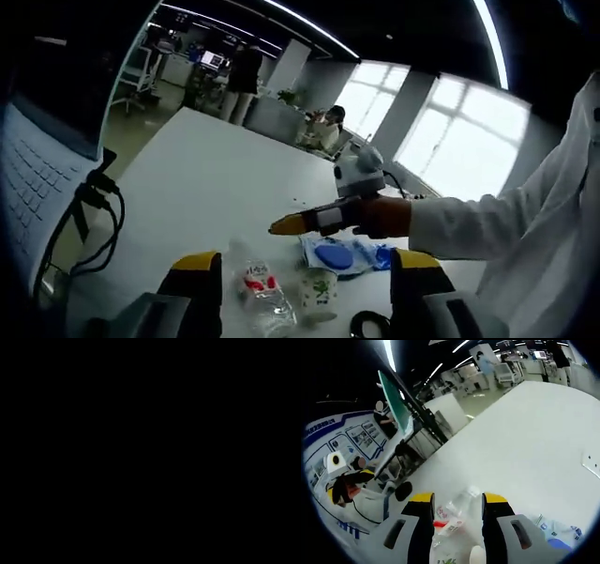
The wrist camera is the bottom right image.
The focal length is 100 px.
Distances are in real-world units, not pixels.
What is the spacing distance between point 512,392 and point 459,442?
18.08 inches

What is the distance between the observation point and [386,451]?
1.154 ft

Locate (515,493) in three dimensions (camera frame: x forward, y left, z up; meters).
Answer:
(0.152, -0.116, -0.088)

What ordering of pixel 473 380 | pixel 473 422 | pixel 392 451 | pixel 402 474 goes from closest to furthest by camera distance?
1. pixel 392 451
2. pixel 473 422
3. pixel 402 474
4. pixel 473 380

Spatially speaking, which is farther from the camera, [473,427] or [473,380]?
[473,380]

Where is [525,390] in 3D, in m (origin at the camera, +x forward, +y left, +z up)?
(0.391, -0.408, 0.339)

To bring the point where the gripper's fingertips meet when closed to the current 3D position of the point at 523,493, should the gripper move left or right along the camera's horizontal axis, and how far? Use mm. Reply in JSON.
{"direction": "right", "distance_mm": 119}

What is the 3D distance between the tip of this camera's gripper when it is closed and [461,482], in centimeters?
12.2

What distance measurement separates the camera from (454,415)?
1.824 m

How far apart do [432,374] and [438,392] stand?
42.22 inches

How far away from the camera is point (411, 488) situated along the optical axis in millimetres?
325

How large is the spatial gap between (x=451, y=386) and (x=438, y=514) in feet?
16.801

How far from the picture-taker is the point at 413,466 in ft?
6.056

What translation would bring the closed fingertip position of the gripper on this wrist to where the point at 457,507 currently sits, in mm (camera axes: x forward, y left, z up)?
(26, 8, -50)

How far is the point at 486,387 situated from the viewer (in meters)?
3.206

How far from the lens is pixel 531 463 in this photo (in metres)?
0.170

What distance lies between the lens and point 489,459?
9.69 inches

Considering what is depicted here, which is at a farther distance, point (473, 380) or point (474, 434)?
point (473, 380)

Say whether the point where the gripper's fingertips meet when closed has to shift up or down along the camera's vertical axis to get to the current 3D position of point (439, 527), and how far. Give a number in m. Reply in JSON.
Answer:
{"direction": "down", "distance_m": 0.084}

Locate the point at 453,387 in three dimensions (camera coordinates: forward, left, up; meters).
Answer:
(4.077, 0.116, 2.913)

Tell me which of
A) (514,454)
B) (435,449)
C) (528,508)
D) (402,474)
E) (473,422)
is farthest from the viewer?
(435,449)

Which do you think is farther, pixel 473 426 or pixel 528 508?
pixel 473 426

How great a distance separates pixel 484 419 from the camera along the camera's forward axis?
1.291ft

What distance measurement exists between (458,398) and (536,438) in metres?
4.529

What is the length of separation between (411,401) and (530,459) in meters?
0.480

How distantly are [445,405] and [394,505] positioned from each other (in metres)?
1.703

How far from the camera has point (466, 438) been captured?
0.369 metres
